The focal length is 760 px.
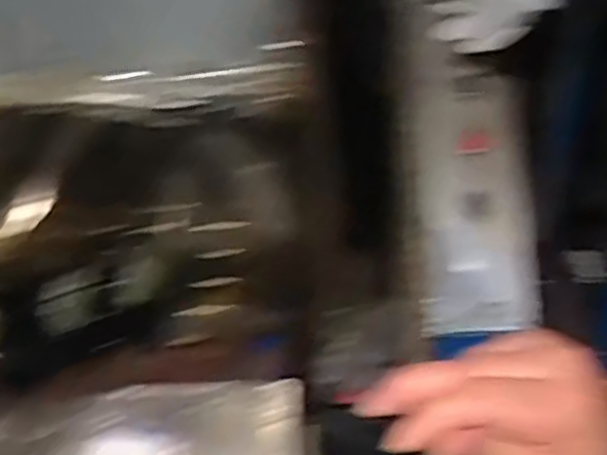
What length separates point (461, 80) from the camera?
3.687 ft

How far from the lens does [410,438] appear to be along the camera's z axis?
0.324 meters

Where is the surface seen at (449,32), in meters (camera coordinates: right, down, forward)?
(0.192, -0.258, 0.987)

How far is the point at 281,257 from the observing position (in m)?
1.304

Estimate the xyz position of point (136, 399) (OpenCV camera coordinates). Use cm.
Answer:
(-17.0, 17.5, 78.0)

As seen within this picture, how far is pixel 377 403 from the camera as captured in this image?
35.1cm

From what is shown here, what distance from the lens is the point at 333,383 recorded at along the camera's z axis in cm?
119.3

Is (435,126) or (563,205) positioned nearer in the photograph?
(435,126)

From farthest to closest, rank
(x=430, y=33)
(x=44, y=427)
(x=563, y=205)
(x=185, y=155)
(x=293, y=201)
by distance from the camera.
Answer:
(x=563, y=205) → (x=293, y=201) → (x=430, y=33) → (x=185, y=155) → (x=44, y=427)

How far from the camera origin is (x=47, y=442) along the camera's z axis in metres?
0.759

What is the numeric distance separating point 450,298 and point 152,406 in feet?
1.483

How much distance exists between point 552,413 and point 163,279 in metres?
0.701

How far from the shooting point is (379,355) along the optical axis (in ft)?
4.106

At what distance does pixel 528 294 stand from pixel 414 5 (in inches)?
17.27

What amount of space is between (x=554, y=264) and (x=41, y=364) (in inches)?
30.28

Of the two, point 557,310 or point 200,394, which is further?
point 557,310

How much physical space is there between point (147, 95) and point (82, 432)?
340 mm

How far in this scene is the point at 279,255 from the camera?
4.250 feet

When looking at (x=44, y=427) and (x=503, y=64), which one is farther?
(x=503, y=64)

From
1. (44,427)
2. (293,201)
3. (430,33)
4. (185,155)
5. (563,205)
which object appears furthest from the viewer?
(563,205)

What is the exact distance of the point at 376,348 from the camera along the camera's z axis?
1.253m

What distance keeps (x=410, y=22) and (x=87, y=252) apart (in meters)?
0.585

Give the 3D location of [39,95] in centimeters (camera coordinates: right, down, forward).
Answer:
(-25.3, -12.7, 73.1)
